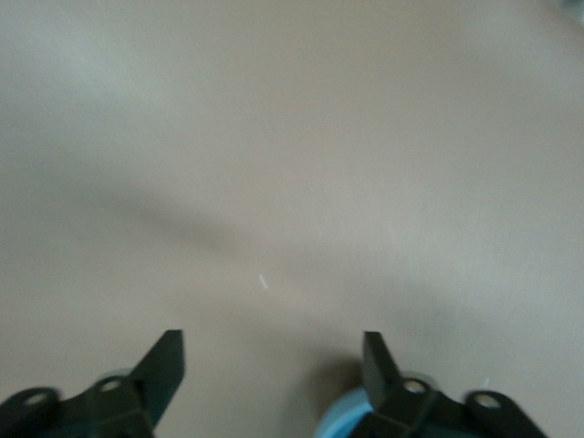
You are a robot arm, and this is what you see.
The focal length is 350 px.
The surface at x=553, y=337 vs the surface at x=182, y=19, which is nearer the lens? The surface at x=182, y=19.
Estimate how far from the lens the surface at x=209, y=181 is. In centimeters, please. Roughly 27.9 centimetres.
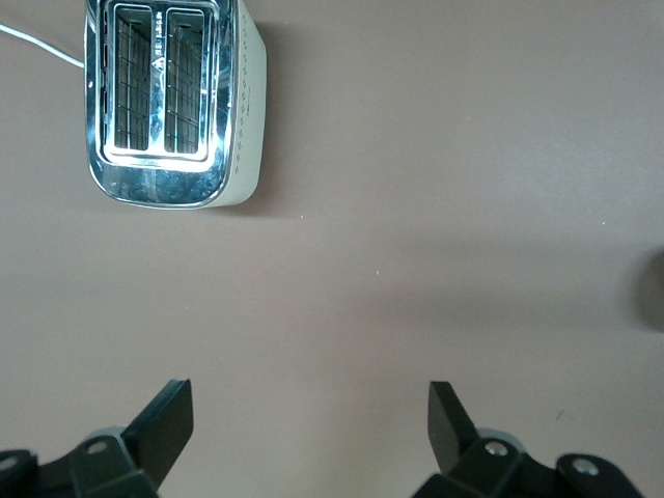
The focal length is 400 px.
The surface at x=201, y=149 vs the surface at x=414, y=94, which is nearer the lens? The surface at x=201, y=149.
Estimate how far from the lens the surface at x=337, y=105 is. In centimeters, please. Roughly 57.1 centimetres.
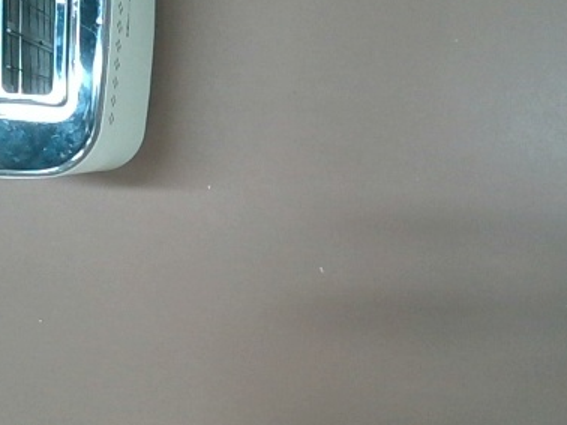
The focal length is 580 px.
Estimate how far from the lens the surface at x=11, y=262 is. In centimeters, please. Roughly 58.3 centimetres.
